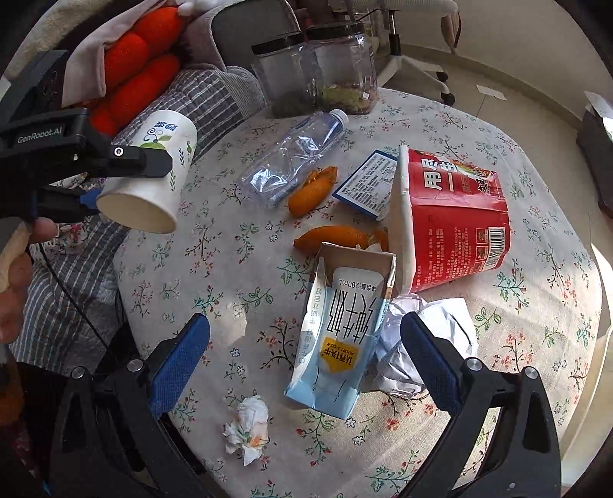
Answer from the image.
Could you check which is nearer to the camera, the surface at [308, 425] or the surface at [257, 50]? Reply in plain English.
Answer: The closer one is the surface at [308, 425].
What's the distance to the surface at [122, 135] from the camera position? Reply in plain English.
Answer: 316 mm from the camera.
camera to the surface at [344, 418] distance pls
Reply in plain English.
Answer: Approximately 127 mm.
The surface at [122, 135] and the surface at [183, 167]: distance? Reply in plain English.
Answer: Close to 368 mm.
What's the distance from my viewpoint to the surface at [183, 167]? Reply in plain English.
Answer: Around 140 mm.
How far into the scene is the surface at [329, 131], counting from the camera? Reply in plain English.
Answer: Roughly 277 mm.
Along the viewing direction, how far away is the surface at [356, 176]? Reply in plain English.
Answer: The surface at [356, 176] sits about 249 mm away.
